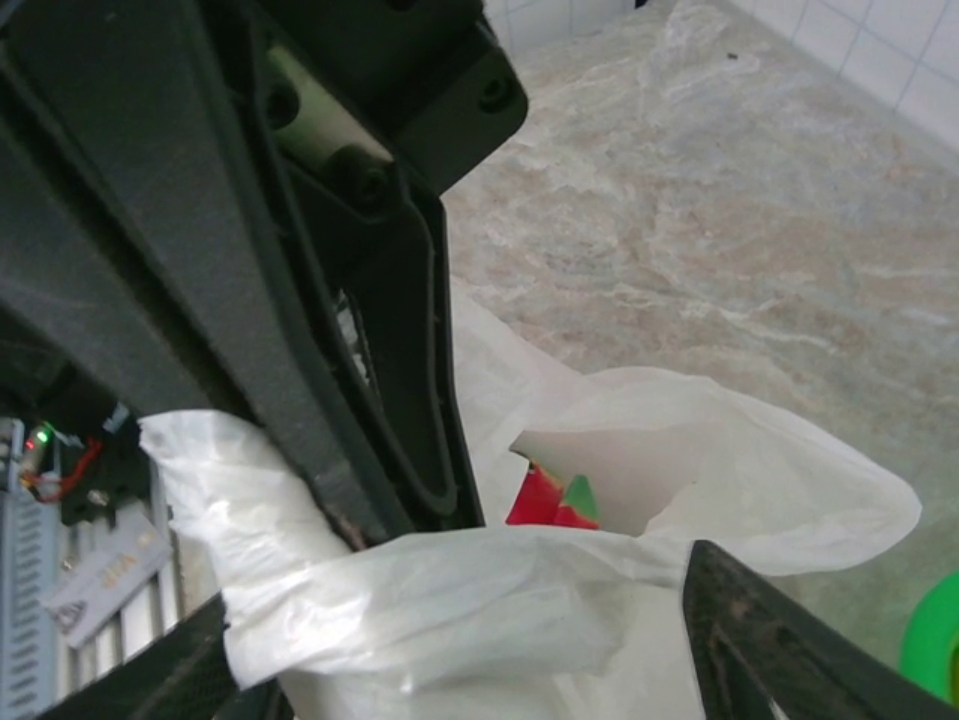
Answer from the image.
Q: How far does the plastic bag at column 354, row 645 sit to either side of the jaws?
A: left: 0.6 in
